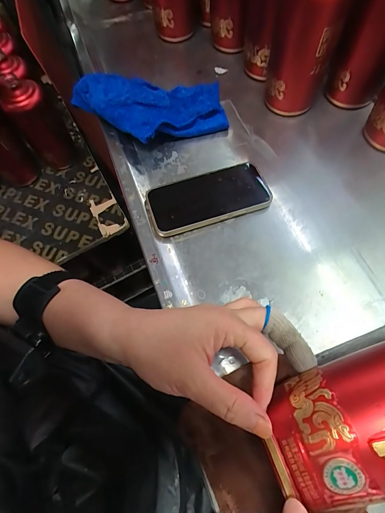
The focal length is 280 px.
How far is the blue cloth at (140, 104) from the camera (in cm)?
42.8
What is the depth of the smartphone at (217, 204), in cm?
37.6
